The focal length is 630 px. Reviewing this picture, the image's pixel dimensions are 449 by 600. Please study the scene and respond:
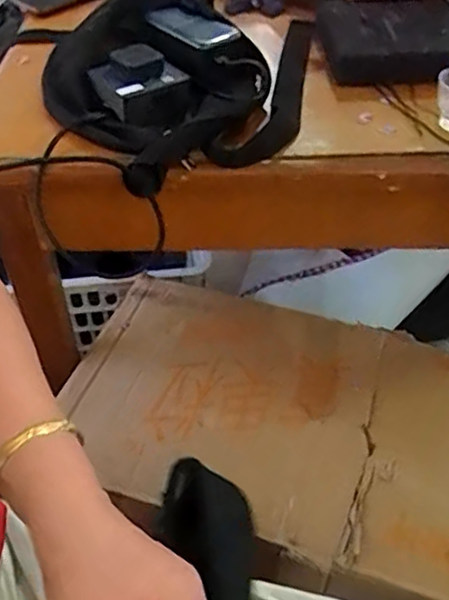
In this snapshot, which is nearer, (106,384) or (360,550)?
(360,550)

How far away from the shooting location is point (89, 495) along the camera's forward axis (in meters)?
0.326

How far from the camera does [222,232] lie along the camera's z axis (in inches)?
24.26

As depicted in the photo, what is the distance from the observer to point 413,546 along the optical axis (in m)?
0.606

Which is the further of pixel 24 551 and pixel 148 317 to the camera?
pixel 148 317

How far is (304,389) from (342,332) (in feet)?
0.344

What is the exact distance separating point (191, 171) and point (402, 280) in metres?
0.729

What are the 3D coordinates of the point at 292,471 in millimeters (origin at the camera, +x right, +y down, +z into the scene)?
(71, 179, 650)

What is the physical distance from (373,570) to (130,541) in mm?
374

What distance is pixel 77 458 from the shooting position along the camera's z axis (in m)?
0.346

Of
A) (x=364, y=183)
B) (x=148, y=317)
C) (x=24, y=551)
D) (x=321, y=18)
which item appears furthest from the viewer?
(x=148, y=317)

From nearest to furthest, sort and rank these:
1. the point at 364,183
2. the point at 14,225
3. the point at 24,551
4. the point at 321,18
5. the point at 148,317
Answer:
the point at 24,551
the point at 364,183
the point at 14,225
the point at 321,18
the point at 148,317

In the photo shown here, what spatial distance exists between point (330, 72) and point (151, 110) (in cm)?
21.0

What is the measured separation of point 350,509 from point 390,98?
0.411m

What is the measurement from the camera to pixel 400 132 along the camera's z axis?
1.912 feet

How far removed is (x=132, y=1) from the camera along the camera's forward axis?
0.734m

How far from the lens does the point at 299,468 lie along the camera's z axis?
2.136 feet

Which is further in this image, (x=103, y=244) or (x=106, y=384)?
(x=106, y=384)

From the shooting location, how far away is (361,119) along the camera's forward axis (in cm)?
60.3

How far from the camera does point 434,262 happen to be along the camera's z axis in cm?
110.4

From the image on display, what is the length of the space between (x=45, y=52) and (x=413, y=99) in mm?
405

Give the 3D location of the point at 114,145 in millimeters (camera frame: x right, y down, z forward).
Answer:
(-100, -140, 574)

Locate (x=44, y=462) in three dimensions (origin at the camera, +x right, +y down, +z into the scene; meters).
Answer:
(-0.096, 0.087, 0.331)
